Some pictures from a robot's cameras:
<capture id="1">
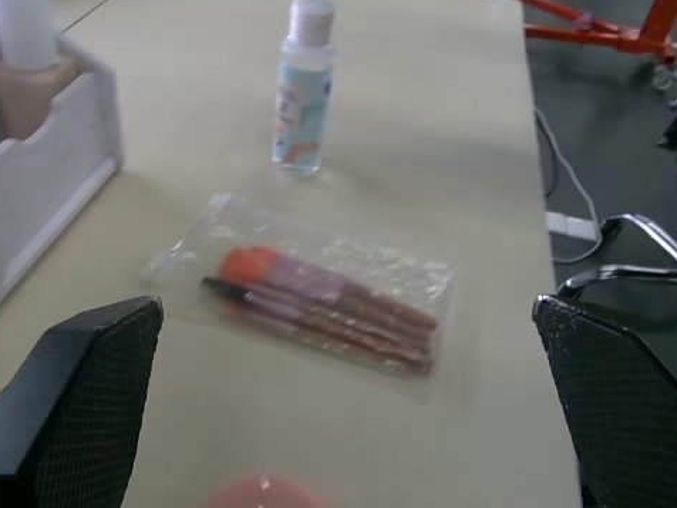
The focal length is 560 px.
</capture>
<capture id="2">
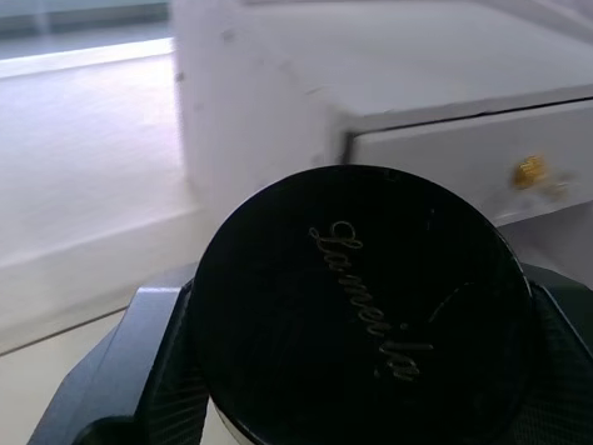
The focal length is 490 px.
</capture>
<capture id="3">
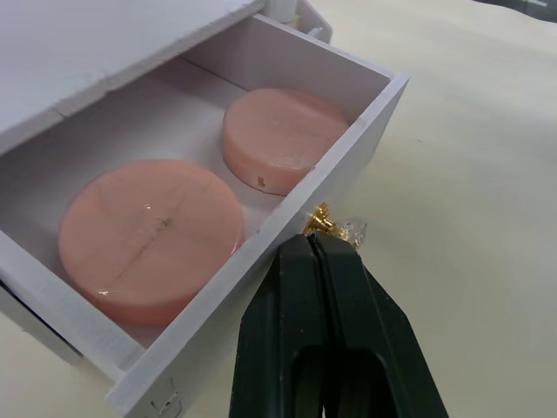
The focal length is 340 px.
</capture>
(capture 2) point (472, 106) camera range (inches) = 6.4
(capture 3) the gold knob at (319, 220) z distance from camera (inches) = 3.9
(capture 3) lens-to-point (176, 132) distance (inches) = 6.1
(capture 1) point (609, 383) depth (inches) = 3.1
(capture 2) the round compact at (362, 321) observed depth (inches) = 2.9
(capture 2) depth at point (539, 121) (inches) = 6.8
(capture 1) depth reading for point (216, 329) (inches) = 10.3
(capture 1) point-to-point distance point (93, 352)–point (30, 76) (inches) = 9.6
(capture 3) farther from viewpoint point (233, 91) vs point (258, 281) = point (233, 91)
